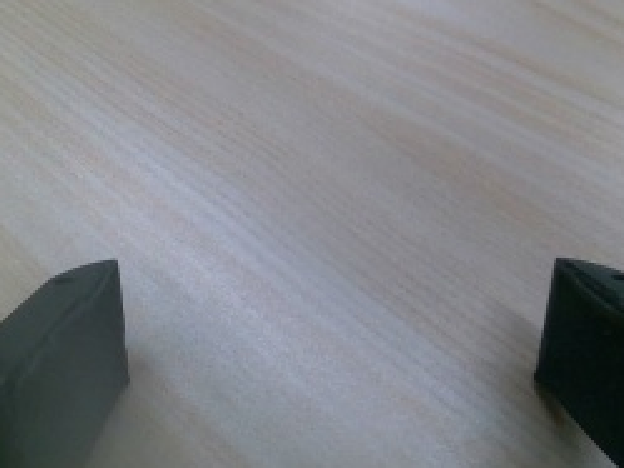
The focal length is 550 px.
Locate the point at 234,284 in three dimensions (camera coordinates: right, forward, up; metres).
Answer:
(-0.016, 0.112, -0.010)

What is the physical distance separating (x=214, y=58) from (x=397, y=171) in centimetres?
5.9

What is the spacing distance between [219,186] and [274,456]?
0.198 ft

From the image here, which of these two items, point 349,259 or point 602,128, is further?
point 602,128

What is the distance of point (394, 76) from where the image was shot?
0.475 ft

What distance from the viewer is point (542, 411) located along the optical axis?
0.332ft

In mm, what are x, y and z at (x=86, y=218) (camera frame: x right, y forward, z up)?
(-50, 118, 3)

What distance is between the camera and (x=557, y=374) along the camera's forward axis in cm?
9.1

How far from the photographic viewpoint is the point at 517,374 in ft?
0.343

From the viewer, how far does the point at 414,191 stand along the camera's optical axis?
0.126 metres

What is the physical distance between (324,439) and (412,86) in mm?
91

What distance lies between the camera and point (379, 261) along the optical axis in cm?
11.6

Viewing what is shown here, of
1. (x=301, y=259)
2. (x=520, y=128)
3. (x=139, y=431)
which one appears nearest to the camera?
(x=139, y=431)

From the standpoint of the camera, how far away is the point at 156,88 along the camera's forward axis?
14.0 centimetres

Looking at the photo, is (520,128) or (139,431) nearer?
(139,431)

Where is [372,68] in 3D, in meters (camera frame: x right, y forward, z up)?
(0.016, 0.146, 0.043)

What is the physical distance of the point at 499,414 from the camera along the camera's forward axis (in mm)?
100

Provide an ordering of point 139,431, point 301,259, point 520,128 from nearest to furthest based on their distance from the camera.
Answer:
point 139,431 < point 301,259 < point 520,128

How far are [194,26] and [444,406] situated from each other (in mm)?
119

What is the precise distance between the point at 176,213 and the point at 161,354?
3.3 centimetres

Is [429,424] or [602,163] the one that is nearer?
[429,424]

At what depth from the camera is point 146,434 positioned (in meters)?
0.095

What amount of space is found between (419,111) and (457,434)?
0.256 feet
